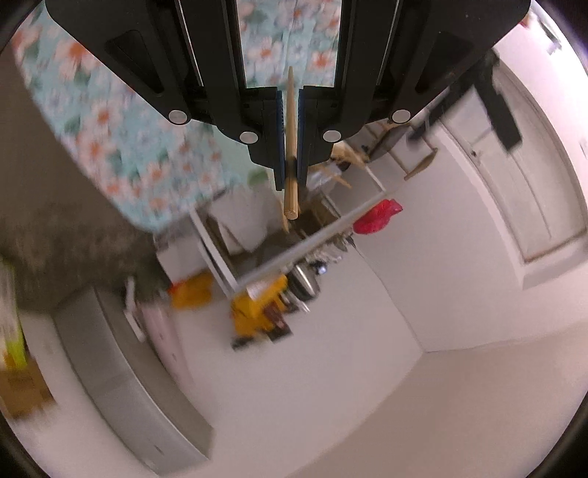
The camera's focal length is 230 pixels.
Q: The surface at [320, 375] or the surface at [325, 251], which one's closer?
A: The surface at [325, 251]
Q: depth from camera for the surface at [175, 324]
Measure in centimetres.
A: 181 cm
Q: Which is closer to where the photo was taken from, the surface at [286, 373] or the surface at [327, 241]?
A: The surface at [327, 241]
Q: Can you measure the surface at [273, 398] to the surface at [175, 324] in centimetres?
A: 117 cm
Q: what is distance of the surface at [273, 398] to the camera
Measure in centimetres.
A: 177 cm
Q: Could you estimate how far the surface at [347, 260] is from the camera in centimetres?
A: 252 cm
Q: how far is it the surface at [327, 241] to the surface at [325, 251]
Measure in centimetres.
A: 7 cm
